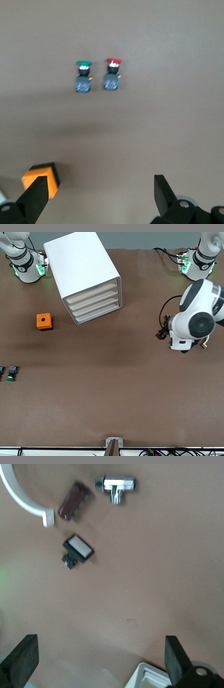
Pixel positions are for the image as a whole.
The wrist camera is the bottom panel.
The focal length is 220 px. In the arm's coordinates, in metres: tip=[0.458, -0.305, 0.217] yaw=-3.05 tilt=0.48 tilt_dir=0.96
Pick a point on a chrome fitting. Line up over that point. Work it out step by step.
Chrome fitting: at (116, 484)
Spot straight below the gripper: (151, 546)
Offset right in the image ≈ -0.053 m
Offset up in the image ≈ 0.097 m
Image right, in the arm's axes = (cos(yaw), sin(yaw)) = (cos(-3.05), sin(-3.05)) = (-0.996, -0.091)
Image up, in the arm's axes = (-sin(yaw), cos(yaw)) = (0.091, -0.996)
Move = offset right × image right + offset up × image up = -0.053 × (-0.996, -0.091) + 0.097 × (0.091, -0.996) = (0.062, -0.092) m
New position = tip + move = (0.458, -0.305) + (0.062, -0.092) = (0.520, -0.397) m
Distance to move = √(0.062² + (-0.092)²) = 0.111 m
Lined up before moving (within 0.02 m)? 0.111 ≥ 0.02, so no
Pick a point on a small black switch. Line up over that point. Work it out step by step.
Small black switch: at (78, 549)
Spot straight below the gripper: (151, 546)
Offset right in the image ≈ -0.124 m
Offset up in the image ≈ -0.010 m
Image right, in the arm's axes = (cos(yaw), sin(yaw)) = (cos(-3.05), sin(-3.05)) = (-0.996, -0.091)
Image up, in the arm's axes = (-sin(yaw), cos(yaw)) = (0.091, -0.996)
Move = offset right × image right + offset up × image up = -0.124 × (-0.996, -0.091) + (-0.010) × (0.091, -0.996) = (0.123, 0.021) m
New position = tip + move = (0.458, -0.305) + (0.123, 0.021) = (0.581, -0.284) m
Distance to move = √(0.123² + 0.021²) = 0.125 m
Lined up before moving (within 0.02 m)? 0.125 ≥ 0.02, so no
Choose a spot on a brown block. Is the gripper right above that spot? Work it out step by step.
Brown block: at (73, 500)
Spot straight below the gripper: (151, 546)
Offset right in the image ≈ -0.126 m
Offset up in the image ≈ 0.073 m
Image right, in the arm's axes = (cos(yaw), sin(yaw)) = (cos(-3.05), sin(-3.05)) = (-0.996, -0.091)
Image up, in the arm's axes = (-sin(yaw), cos(yaw)) = (0.091, -0.996)
Move = offset right × image right + offset up × image up = -0.126 × (-0.996, -0.091) + 0.073 × (0.091, -0.996) = (0.132, -0.061) m
New position = tip + move = (0.458, -0.305) + (0.132, -0.061) = (0.590, -0.366) m
Distance to move = √(0.132² + (-0.061)²) = 0.145 m
Lined up (within 0.02 m)? 0.145 ≥ 0.02, so no
